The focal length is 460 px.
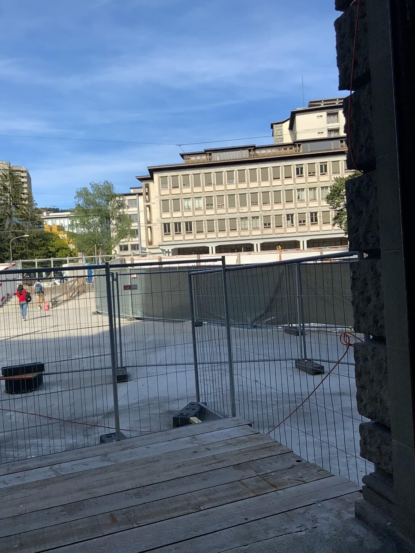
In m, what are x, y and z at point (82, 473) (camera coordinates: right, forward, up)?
(-1.02, 3.78, -1.66)

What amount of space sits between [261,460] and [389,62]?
3.11m

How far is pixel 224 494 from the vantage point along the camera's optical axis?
10.7 ft

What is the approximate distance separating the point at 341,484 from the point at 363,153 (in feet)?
7.55

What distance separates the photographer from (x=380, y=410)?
2.64m

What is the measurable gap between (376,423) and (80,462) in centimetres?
259

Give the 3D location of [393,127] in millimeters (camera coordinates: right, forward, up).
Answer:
(885, 2184, 678)

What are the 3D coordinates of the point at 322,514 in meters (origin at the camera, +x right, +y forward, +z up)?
(0.73, 2.93, -1.55)

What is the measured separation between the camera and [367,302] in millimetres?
2666

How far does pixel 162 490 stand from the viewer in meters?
3.39

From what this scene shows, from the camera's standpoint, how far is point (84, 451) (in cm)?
428

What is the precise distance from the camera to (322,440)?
4.79 m

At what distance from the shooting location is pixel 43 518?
3.11 metres

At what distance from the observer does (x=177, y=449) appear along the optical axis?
13.7ft

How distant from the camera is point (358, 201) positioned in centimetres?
269
